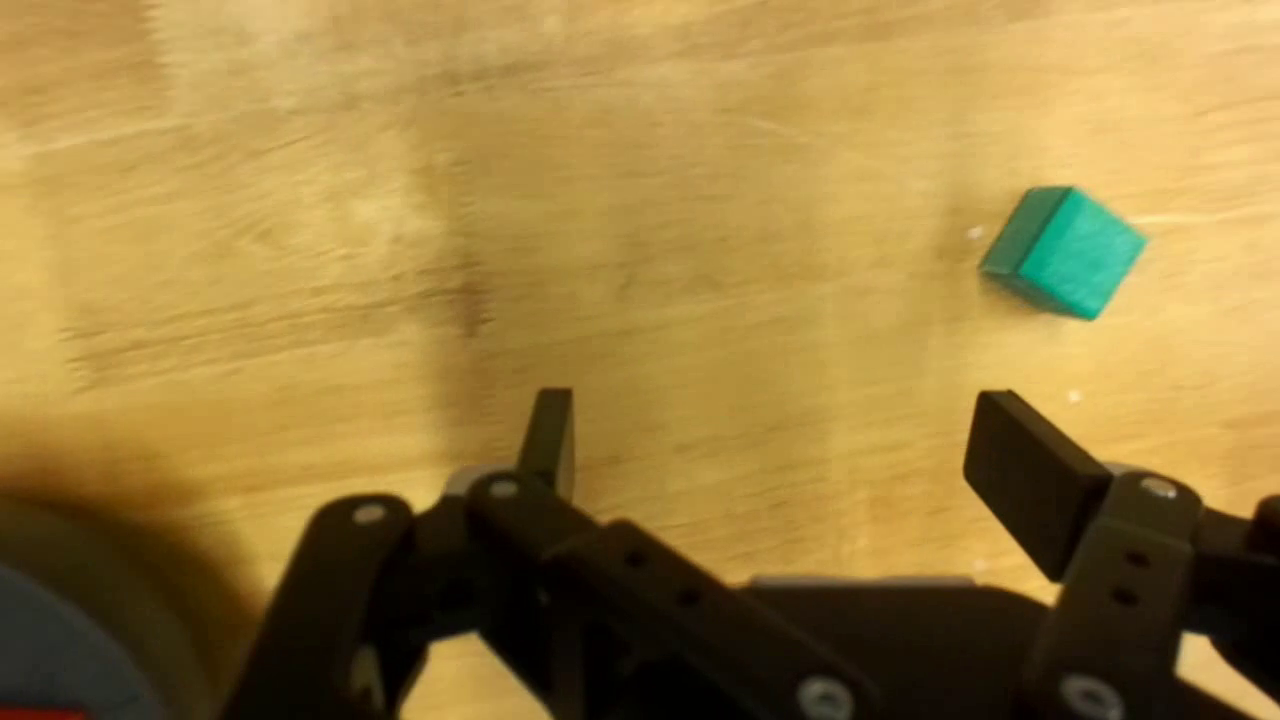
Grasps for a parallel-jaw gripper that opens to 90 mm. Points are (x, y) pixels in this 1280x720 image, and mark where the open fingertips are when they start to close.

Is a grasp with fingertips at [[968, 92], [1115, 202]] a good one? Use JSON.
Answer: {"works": false, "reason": "slips"}

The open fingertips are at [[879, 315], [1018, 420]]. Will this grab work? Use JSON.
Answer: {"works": false, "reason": "misses"}

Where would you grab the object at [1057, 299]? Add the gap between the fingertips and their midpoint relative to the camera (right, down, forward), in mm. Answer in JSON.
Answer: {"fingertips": [[1024, 127], [1104, 353]], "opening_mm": 89, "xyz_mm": [149, -42, 260]}

